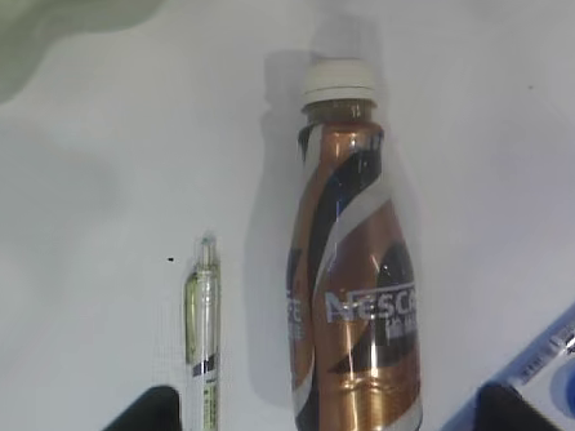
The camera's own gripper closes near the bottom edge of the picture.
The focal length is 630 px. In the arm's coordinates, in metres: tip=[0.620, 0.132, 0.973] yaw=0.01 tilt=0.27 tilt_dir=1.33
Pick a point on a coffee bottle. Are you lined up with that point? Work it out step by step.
Coffee bottle: at (352, 323)
Where the gripper would land: (299, 303)
Offset right in the picture ≈ 0.021 m
Offset up in the picture ≈ -0.006 m
Picture right, in the arm's axes = (cos(yaw), sin(yaw)) = (cos(0.01), sin(0.01)) = (1.000, 0.010)
Picture up, in the arm's axes = (-sin(yaw), cos(yaw)) = (-0.010, 1.000)
Move = offset right × picture right + offset up × picture up = 0.021 × (1.000, 0.010) + (-0.006) × (-0.010, 1.000) = (0.021, -0.006) m
New position = tip + move = (0.620, 0.132) + (0.021, -0.006) = (0.641, 0.126) m
Distance to move = √(0.021² + (-0.006)²) = 0.022 m
Lined up (within 0.02 m)? 0.022 ≥ 0.02, so no
